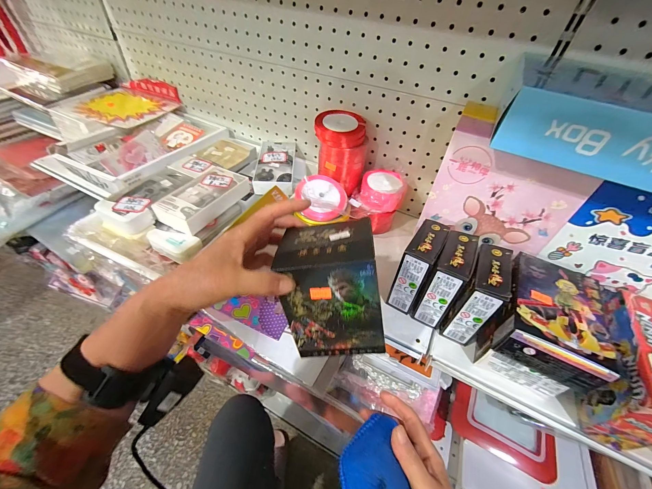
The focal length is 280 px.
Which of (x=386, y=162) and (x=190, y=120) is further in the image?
(x=190, y=120)

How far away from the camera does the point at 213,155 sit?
559 mm

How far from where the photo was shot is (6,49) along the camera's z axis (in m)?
0.795

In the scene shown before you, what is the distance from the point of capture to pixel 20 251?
42.00 inches

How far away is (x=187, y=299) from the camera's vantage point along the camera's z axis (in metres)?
0.246

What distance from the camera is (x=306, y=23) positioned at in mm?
447

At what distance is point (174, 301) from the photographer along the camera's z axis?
0.249m

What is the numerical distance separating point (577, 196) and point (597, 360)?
17.2 centimetres

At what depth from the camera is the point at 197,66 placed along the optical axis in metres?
0.595

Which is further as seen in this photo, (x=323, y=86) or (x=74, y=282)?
(x=74, y=282)

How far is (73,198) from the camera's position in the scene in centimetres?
91.4

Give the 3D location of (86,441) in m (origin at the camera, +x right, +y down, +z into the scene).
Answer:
(-0.206, 0.170, 0.237)

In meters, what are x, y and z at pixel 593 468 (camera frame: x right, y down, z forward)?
(0.523, 0.439, 0.539)

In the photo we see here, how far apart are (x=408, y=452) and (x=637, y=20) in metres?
0.522

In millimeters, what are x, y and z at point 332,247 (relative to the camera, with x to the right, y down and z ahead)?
(7, 3, 275)

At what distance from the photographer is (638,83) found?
0.324 meters

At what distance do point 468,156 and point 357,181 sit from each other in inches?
8.30

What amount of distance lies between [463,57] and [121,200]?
0.547 meters

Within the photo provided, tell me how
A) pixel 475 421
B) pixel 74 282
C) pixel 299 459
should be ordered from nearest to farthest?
pixel 475 421 → pixel 299 459 → pixel 74 282

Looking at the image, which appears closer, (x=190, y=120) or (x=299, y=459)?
(x=190, y=120)

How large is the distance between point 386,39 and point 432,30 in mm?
65

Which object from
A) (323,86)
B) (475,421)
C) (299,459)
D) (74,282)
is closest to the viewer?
(323,86)

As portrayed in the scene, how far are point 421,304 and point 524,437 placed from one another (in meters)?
0.423
